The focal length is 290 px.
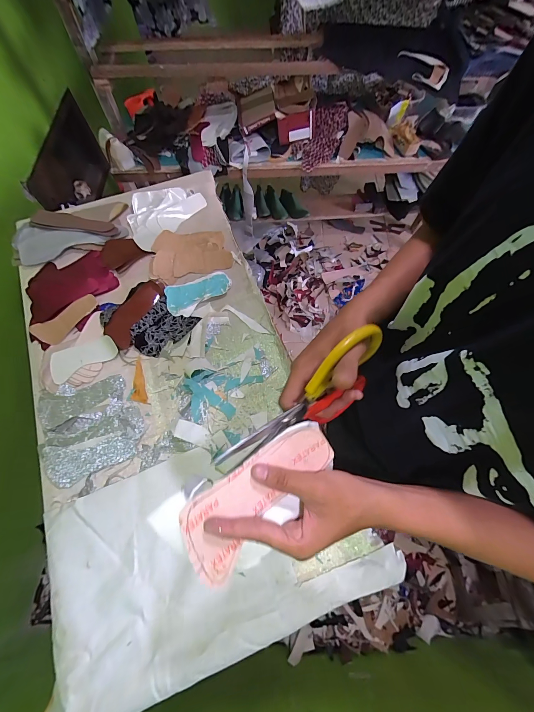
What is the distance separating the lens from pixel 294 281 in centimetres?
170.2

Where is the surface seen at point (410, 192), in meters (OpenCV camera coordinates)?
(0.704, -0.798, 1.412)

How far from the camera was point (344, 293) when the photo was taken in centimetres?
167.7

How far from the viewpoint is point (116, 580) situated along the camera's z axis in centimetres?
55.0

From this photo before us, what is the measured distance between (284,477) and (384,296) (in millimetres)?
229

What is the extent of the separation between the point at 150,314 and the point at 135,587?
1.901 ft

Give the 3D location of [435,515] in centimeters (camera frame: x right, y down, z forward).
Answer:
(15.9, 15.0, 27.2)

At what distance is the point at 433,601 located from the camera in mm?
1123

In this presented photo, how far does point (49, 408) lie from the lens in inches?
25.82

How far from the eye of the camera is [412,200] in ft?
4.653

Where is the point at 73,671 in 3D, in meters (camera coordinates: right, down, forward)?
(-0.328, 0.537, 0.490)

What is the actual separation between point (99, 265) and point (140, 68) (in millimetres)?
688

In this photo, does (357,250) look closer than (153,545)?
No

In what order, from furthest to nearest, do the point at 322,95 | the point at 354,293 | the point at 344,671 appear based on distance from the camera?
the point at 354,293 → the point at 322,95 → the point at 344,671

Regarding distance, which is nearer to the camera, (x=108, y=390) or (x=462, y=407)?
(x=462, y=407)

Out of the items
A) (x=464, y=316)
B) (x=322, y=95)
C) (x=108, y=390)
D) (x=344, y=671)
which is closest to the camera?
(x=464, y=316)

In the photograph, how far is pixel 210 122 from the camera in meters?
1.127

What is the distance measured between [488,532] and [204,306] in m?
0.695

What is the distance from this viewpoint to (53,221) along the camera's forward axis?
2.673ft

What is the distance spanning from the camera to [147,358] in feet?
2.354

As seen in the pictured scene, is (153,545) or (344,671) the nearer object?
(153,545)

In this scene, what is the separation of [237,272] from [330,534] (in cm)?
69.8

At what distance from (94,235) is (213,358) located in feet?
1.684
